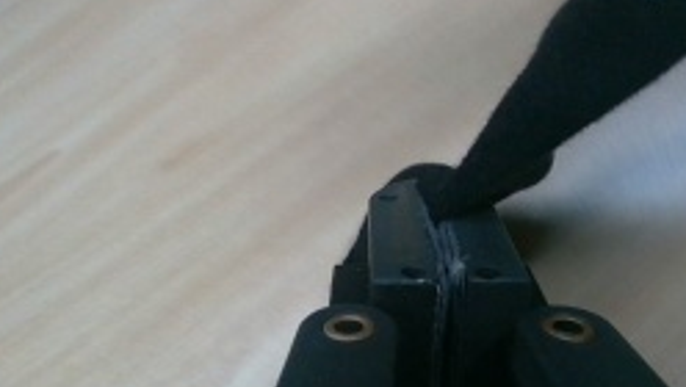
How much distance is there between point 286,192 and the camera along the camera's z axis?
0.656 ft

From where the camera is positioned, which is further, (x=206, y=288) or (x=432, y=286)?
(x=206, y=288)

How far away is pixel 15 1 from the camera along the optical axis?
36.8 cm

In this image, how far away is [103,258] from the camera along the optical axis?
21.3 cm

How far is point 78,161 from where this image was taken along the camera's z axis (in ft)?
0.826

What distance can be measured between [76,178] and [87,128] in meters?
0.029

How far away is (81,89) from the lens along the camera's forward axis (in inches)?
11.20

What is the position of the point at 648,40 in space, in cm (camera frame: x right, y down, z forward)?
(4.0, -2.0, 7.8)

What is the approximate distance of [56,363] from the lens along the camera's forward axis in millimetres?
193

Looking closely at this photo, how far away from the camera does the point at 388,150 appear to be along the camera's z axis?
19.4 cm

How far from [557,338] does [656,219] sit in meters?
0.093

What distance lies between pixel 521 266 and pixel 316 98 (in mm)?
150

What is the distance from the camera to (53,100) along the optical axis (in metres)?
0.287

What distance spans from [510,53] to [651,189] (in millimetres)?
69

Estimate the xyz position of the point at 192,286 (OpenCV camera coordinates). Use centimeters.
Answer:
(-4.7, 2.9, 19.1)

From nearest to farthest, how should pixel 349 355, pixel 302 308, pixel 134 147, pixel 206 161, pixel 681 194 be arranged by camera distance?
pixel 349 355 → pixel 681 194 → pixel 302 308 → pixel 206 161 → pixel 134 147

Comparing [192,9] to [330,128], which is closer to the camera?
[330,128]

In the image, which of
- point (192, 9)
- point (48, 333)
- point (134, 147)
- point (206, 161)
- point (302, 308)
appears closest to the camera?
point (302, 308)

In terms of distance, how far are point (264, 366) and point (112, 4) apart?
0.238 meters

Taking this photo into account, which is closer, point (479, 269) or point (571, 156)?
point (479, 269)

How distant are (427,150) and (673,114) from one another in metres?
0.071

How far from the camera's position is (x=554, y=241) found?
0.155 metres

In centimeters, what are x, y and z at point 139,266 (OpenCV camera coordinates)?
(-6.8, 2.5, 20.4)
